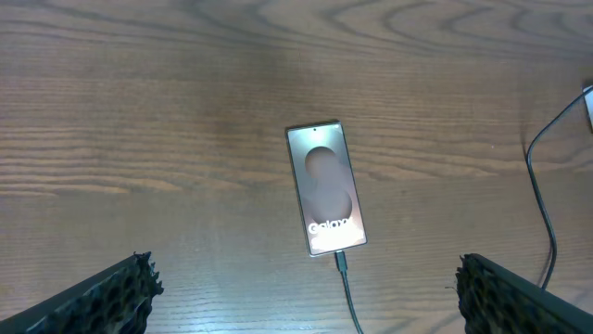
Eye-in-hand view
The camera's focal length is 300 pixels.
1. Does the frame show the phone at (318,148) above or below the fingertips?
above
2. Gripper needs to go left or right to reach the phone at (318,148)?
right
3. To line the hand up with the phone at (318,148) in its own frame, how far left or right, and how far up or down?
2.5cm right, then 7.8cm down
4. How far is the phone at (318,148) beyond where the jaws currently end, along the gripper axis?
29.1cm
